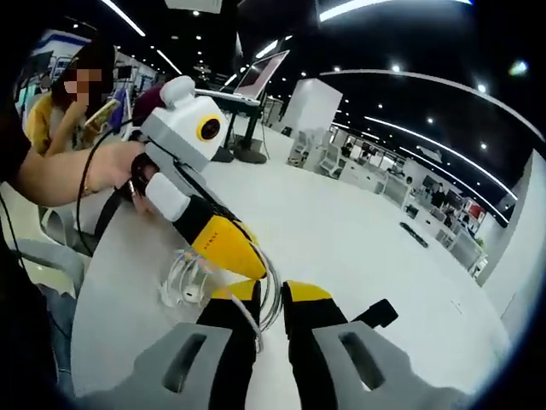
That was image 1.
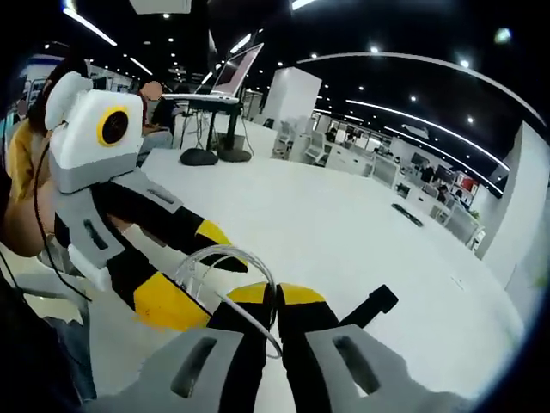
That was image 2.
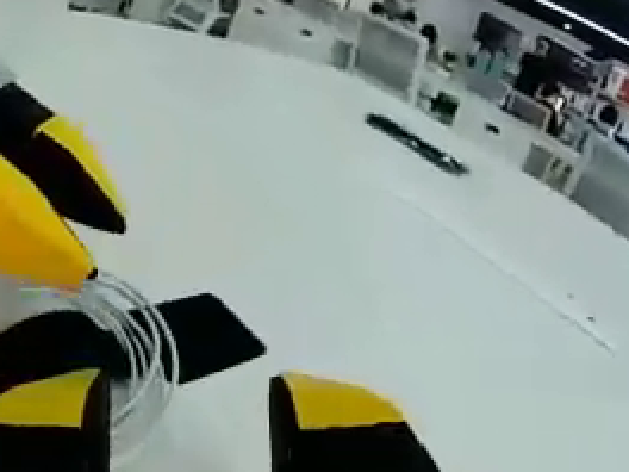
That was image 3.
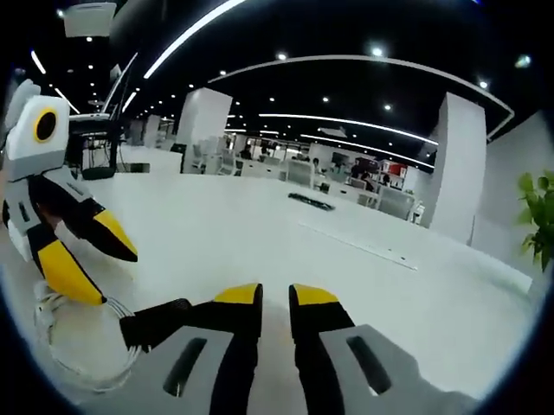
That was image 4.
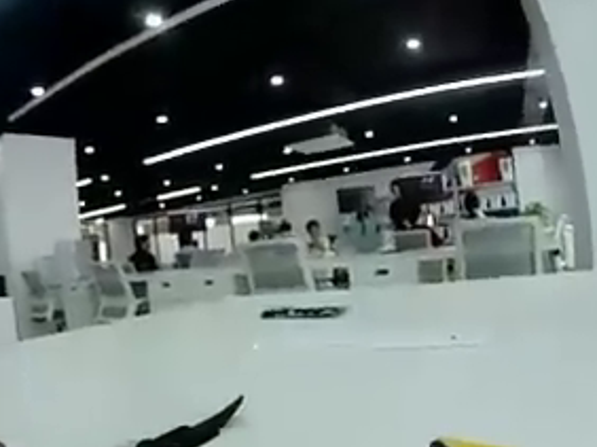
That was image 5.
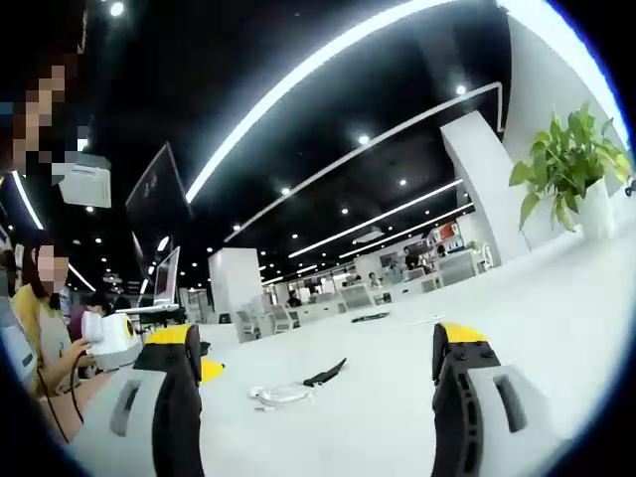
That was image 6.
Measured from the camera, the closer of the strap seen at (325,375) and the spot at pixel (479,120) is the strap seen at (325,375).
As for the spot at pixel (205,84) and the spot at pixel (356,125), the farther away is the spot at pixel (356,125).
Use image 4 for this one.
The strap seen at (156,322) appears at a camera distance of 76 mm.
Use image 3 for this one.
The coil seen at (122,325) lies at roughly 157 mm from the camera.
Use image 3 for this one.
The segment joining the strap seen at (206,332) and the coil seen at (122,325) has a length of 32 mm.
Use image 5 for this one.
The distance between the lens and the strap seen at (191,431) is 267 mm.
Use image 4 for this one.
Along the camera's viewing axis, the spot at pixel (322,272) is 184 mm out.
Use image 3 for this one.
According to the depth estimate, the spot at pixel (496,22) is 5174 mm from the camera.
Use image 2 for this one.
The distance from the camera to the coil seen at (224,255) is 123 mm.
